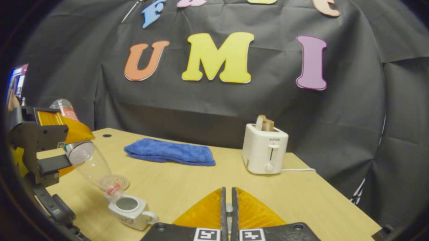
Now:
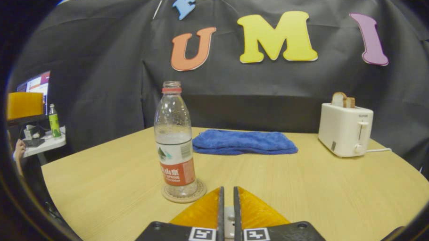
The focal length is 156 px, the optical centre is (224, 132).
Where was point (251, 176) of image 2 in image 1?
[166, 182]
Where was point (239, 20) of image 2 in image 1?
[189, 38]
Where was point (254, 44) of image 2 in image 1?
[196, 62]
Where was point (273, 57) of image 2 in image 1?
[210, 77]
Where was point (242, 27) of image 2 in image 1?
[190, 45]
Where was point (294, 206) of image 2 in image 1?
hidden
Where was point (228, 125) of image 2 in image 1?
[164, 135]
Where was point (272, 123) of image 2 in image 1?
[201, 137]
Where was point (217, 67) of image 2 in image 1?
[161, 80]
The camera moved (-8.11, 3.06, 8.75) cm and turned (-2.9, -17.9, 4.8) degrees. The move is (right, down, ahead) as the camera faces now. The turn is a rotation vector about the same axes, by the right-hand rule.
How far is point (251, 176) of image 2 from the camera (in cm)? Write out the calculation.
Same point in image 1: (166, 182)
Lens distortion: too large to triangulate
Depth by eye: about 32.6 cm
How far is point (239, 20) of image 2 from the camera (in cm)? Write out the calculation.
Same point in image 1: (189, 38)
Lens distortion: too large to triangulate
Depth by eye: about 54.3 cm
